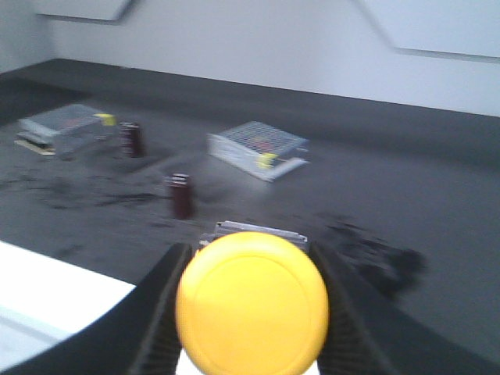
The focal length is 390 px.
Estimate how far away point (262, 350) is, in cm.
9.3
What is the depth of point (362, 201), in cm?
54.1
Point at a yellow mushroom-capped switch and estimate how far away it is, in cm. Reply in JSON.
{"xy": [252, 306], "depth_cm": 9.1}
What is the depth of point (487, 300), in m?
0.39
